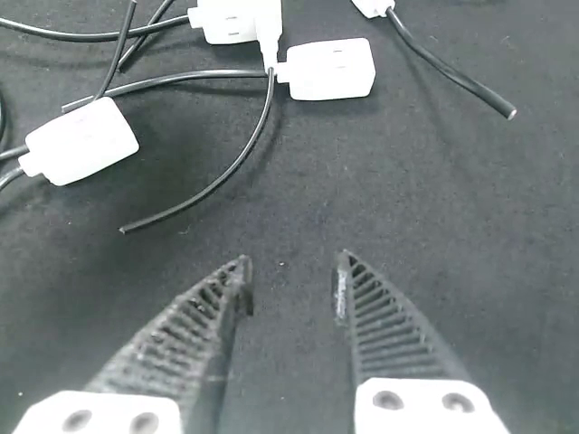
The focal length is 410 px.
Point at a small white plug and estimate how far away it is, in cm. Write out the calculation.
Pixel: (91, 137)
Opposite edges: (24, 171), (125, 120)
Span in the image = √((125 - 24)² + (171 - 120)²) = 113 px
Physical span ≈ 5.6 cm
Depth = focal length × physical span / span in the image = 410 × 5.6 / 113 = 20.3 cm
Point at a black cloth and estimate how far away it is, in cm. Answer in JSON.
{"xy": [453, 196], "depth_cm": 22.8}
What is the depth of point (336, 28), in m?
0.268
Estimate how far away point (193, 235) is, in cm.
21.5
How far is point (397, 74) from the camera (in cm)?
25.6
